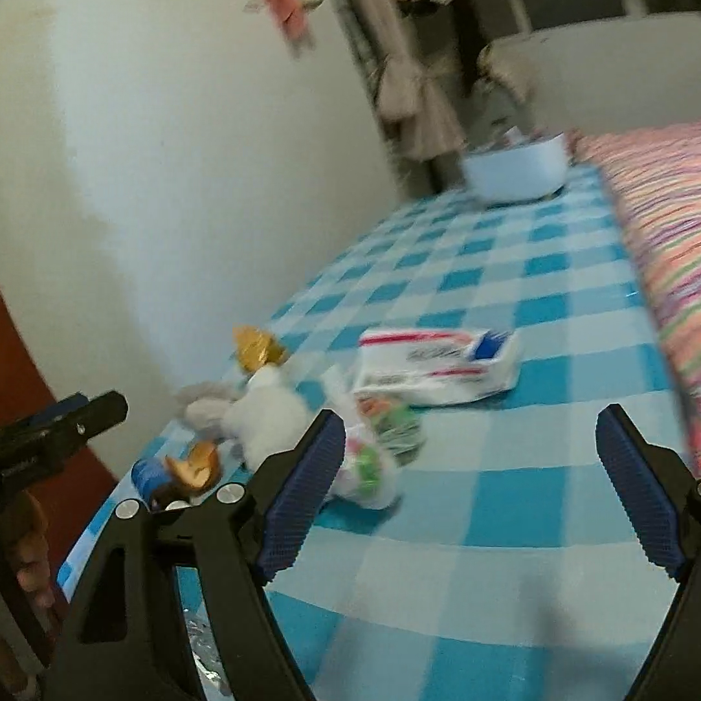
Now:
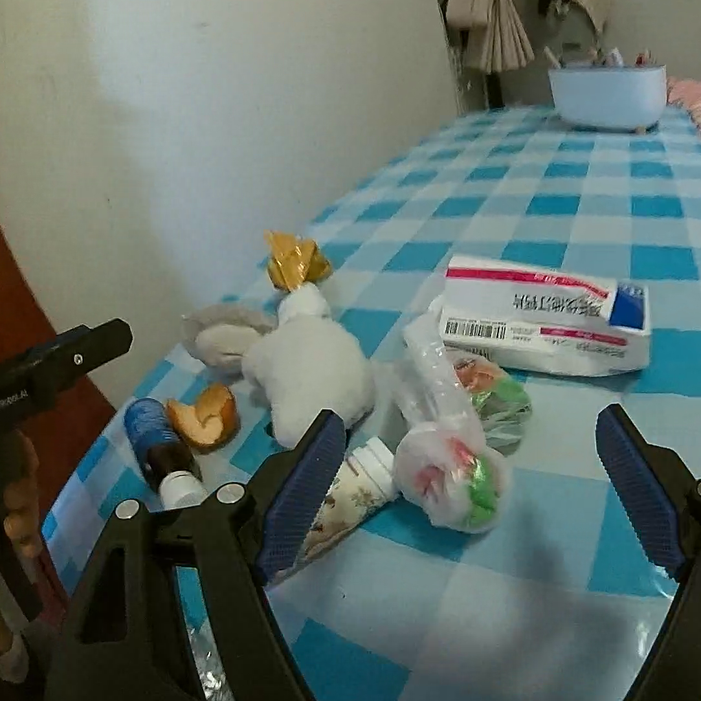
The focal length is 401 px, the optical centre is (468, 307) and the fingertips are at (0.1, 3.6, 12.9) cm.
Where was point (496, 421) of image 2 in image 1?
[390, 435]
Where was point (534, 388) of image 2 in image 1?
[432, 416]
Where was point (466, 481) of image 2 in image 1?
[357, 464]
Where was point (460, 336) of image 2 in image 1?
[375, 386]
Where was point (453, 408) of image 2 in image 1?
[353, 423]
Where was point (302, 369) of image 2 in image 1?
[266, 425]
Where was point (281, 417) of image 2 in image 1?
[252, 459]
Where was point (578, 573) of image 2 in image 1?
[458, 534]
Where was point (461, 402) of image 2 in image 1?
[357, 419]
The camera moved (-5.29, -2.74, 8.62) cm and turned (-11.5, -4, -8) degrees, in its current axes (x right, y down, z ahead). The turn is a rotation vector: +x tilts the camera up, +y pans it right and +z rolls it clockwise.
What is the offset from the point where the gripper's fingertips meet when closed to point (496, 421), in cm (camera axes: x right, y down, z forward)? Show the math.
Same point in image 1: (390, 435)
Lens distortion: small
With the camera's turn undone = (390, 435) rotated by (11.5, 4, 8) degrees = (410, 340)
Disparity in x = 410 - 496 = -86 px
Pixels from centre = 410 - 468 = -58 px
Depth = (focal length · move right - pixels from centre · move ahead) / disparity = (401 · (-5.29) - (-58) · 8.62) / (-86) = (-2121.29 - (-499.96)) / (-86) = -1621.33 / (-86) = 18.9 cm
Right of the camera ≈ 1.3 cm
Down from the camera ≈ 5.5 cm
Offset = (right, down, depth) - fingertips = (1.3, 5.5, 18.9) - (0.1, 3.6, 12.9) = (1.2, 1.9, 6.0) cm
If I closed now, would that point be between the fingertips? no
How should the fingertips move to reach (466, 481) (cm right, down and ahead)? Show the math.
Same point in image 1: (357, 464)
Lens distortion: noticeable, but triangulation still works here
With the camera's turn undone = (357, 464) rotated by (11.5, 4, 8) degrees = (378, 362)
Disparity in y = 362 - 481 = -119 px
Pixels from centre = 362 - 307 = 55 px
Depth = (focal length · move down - pixels from centre · move ahead) / disparity = (401 · (-2.74) - 55 · 8.62) / (-119) = (-1098.74 - 474.1) / (-119) = -1572.84 / (-119) = 13.2 cm
Right of the camera ≈ -0.1 cm
Down from the camera ≈ 6.2 cm
Offset = (right, down, depth) - fingertips = (-0.1, 6.2, 13.2) - (0.1, 3.6, 12.9) = (-0.2, 2.6, 0.3) cm
If I closed now, would that point be between the fingertips? no
